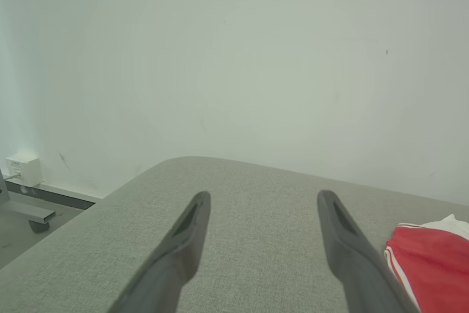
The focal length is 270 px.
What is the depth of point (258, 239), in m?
0.318
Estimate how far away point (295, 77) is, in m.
0.612
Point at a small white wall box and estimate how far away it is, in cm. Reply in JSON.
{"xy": [23, 164], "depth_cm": 81.7}
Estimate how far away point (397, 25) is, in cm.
53.8
